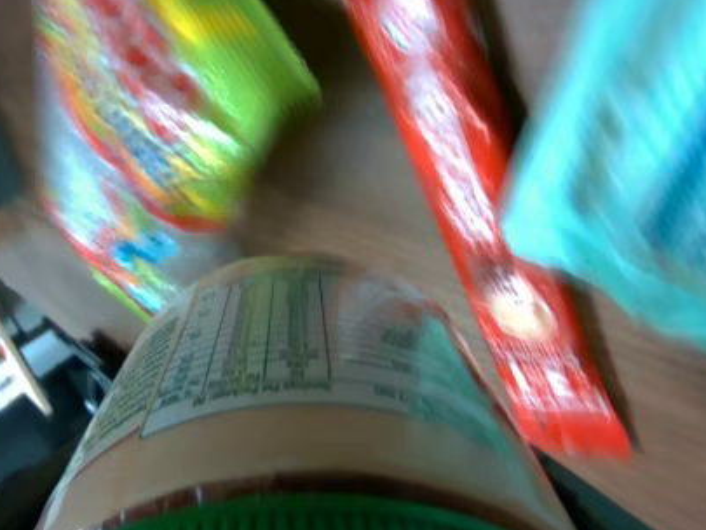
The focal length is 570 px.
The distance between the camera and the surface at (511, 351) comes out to 6.7 in.
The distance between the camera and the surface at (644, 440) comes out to 6.7 in.
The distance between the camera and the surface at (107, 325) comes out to 19.0 in.
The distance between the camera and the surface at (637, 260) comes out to 4.5 in.
